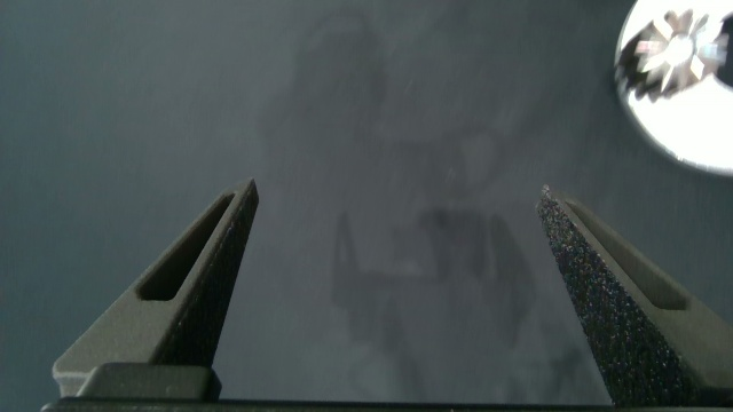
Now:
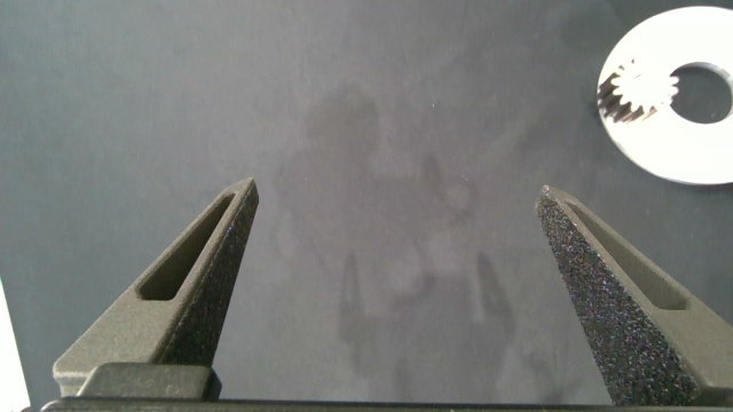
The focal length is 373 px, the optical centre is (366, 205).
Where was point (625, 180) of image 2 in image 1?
[648, 168]
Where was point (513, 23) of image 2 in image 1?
out of view
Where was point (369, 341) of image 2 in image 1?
[349, 363]
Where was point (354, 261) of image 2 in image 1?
[327, 276]
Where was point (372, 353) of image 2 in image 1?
[353, 375]
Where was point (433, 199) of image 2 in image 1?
[415, 201]
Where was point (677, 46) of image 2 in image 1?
out of view
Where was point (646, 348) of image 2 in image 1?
on the gripper
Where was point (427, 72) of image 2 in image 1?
[403, 41]
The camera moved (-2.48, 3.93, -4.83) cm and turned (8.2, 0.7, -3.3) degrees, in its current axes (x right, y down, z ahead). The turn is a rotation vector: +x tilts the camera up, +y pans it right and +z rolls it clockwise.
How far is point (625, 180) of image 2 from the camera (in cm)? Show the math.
In image 1: (648, 168)
Lens distortion: small
Without the rotation = (648, 168) rotated by (-8.2, -0.7, 3.3) degrees = (641, 238)
Shift in y = 238 − 180 = 58 px
Pixels from centre = 238 − 205 = 33 px
Depth = (focal length × move down − pixels from centre × move ahead) ÷ shift = (373 × 3.93 − 33 × (-4.83)) ÷ 58 = (1465.89 − (-159.39)) ÷ 58 = 1625.28 ÷ 58 = 28.0 cm
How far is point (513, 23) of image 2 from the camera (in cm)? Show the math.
In image 1: out of view, so can't triangulate
Depth ≈ 31.0 cm
